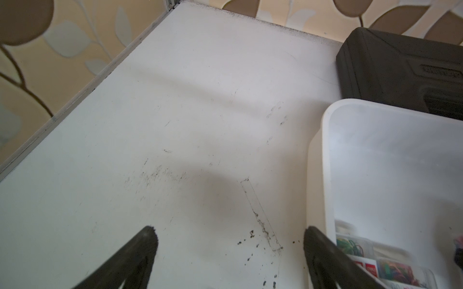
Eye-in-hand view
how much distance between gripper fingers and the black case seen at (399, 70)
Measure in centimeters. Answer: Something like 33.2 cm.
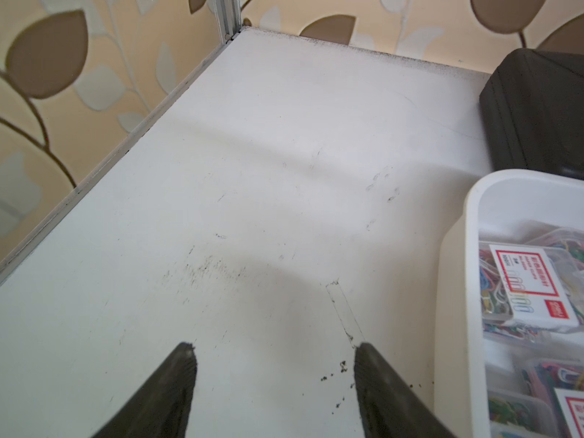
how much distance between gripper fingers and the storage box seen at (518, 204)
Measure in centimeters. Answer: Something like 23.6 cm.
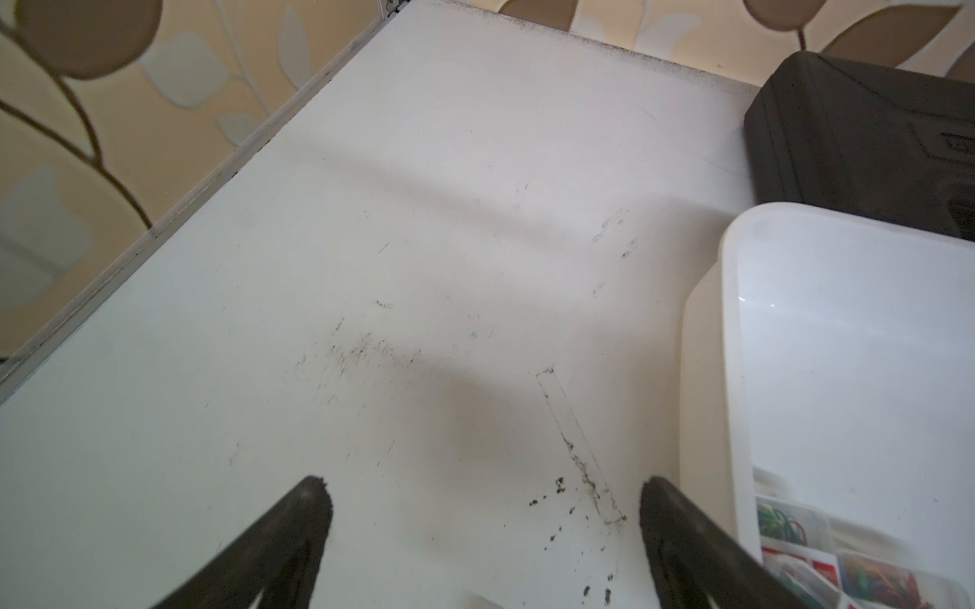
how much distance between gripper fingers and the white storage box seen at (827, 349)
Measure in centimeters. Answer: Something like 26.2 cm.
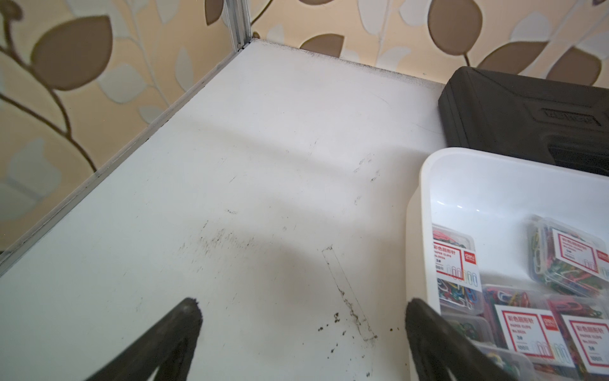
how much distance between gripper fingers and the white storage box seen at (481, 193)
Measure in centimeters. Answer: Something like 24.5 cm.
